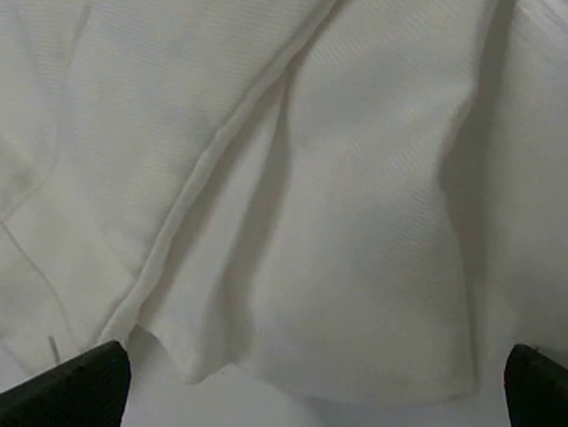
1. Which is closer to the camera if you compare the spot at (168,248) and the spot at (473,239)?
The spot at (473,239).
2. Estimate depth: the white clothing at (130,83).
18.0 cm.
3. Let me know the depth of the spot at (557,79).
12.4 cm.
